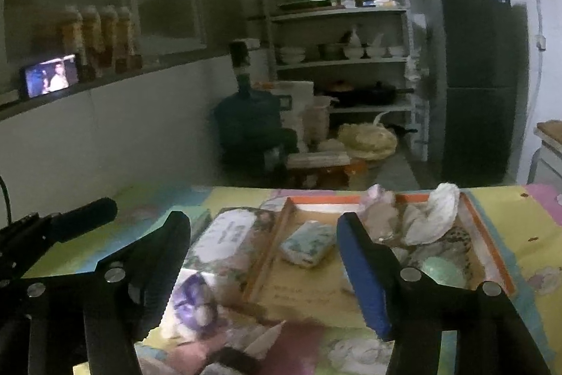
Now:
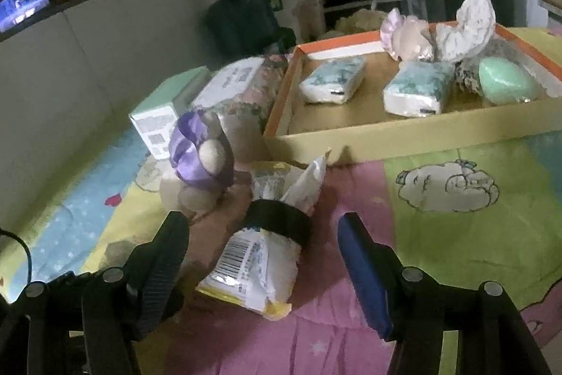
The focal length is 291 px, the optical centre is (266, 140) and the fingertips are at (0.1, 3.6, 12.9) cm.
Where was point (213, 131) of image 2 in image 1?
[205, 299]
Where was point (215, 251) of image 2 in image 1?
[196, 370]
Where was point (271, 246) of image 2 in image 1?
out of view
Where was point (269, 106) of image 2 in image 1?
[251, 268]
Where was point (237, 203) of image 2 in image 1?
[215, 340]
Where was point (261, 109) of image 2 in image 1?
[244, 274]
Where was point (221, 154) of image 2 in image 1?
[209, 317]
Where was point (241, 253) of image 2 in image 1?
out of view
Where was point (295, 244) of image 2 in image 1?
out of view
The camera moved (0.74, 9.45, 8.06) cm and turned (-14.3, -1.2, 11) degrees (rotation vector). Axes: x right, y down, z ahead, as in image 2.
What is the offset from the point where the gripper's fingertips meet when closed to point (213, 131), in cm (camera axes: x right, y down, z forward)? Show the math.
In image 1: (205, 299)
Lens distortion: too large to triangulate
Estimated depth ≈ 17.4 cm
Right of the camera = (x − centre x) × depth / focal length = (213 − 266) × 17.4 / 291 = -3.2 cm
Down from the camera = (y − centre y) × depth / focal length = (131 − 140) × 17.4 / 291 = -0.5 cm
From the fingertips = (right, down, depth) − fingertips = (-3.2, -0.5, 17.4) − (0.1, 3.6, 12.9) = (-3.3, -4.1, 4.5) cm
Between the fingers? no
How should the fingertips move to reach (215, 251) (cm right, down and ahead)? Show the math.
In image 1: (196, 370)
Lens distortion: too large to triangulate
Estimated depth ≈ 16.6 cm
Right of the camera ≈ -3.1 cm
Down from the camera ≈ 6.7 cm
From the fingertips = (right, down, depth) − fingertips = (-3.1, 6.7, 16.6) − (0.1, 3.6, 12.9) = (-3.2, 3.1, 3.7) cm
Between the fingers? no
